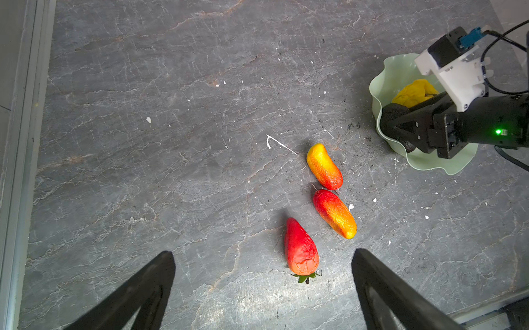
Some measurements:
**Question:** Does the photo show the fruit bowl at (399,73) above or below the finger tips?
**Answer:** above

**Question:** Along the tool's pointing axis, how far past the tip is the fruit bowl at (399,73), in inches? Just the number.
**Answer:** 13.6

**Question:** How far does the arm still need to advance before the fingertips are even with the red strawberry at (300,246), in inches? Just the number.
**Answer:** 4.7

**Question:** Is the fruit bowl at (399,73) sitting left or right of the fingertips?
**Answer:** right

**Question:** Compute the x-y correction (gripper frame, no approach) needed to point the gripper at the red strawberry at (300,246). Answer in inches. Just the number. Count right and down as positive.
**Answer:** [2.0, 5.2]

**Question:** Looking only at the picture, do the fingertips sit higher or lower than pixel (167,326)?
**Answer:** higher

